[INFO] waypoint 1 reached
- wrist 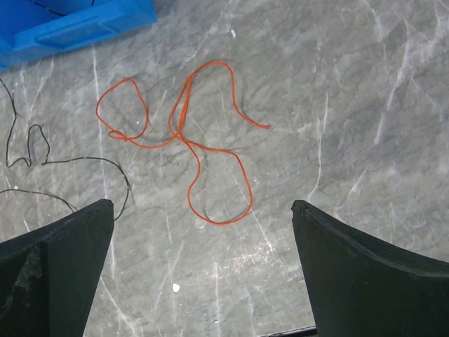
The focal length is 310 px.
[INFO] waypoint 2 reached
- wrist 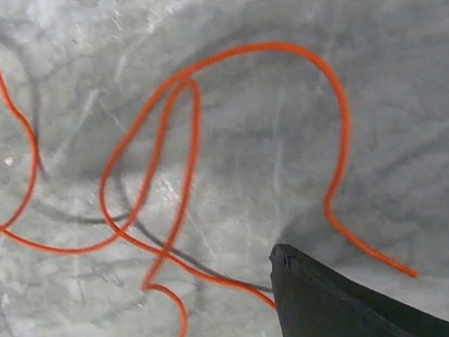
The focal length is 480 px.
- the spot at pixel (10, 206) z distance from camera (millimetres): 171
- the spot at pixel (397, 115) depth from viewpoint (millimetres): 132
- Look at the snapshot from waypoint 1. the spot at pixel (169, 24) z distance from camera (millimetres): 292
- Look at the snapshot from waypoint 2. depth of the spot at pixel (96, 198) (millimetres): 161
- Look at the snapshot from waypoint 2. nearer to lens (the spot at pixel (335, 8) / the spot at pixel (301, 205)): spot at pixel (335, 8)
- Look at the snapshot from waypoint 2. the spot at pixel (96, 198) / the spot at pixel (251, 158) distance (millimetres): 56
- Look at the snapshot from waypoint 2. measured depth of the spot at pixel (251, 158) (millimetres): 145
